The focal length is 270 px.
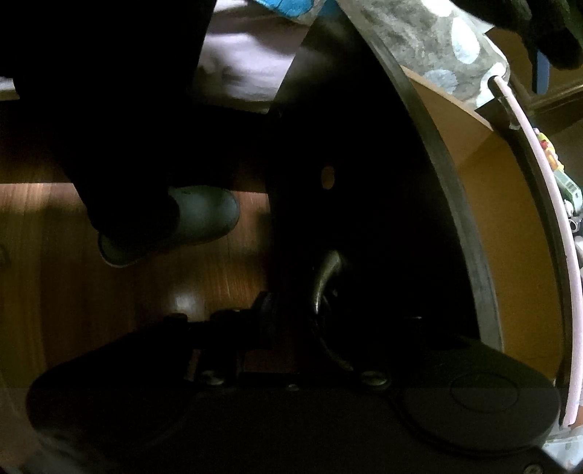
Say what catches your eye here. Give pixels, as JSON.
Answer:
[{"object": "wood floor", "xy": [182, 303]}]

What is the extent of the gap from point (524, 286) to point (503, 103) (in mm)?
229

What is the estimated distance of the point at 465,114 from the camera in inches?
9.79

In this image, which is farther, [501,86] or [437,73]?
[437,73]

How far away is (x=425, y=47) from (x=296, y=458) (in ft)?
1.350

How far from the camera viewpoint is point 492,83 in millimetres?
243

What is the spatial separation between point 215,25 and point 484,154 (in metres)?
0.368

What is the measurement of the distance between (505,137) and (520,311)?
0.217 meters

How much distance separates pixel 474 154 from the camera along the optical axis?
1.027 ft

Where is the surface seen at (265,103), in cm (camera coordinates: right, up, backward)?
(-3.6, 16.1, -29.7)

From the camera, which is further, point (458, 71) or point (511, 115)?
point (458, 71)

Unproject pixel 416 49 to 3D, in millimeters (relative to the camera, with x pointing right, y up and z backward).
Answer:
(159, 249, -267)

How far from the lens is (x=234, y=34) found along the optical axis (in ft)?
0.697

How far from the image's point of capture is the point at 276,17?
0.674ft

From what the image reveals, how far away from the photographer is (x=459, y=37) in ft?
0.836

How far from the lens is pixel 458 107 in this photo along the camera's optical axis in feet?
0.783

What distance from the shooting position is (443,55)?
28.0 cm
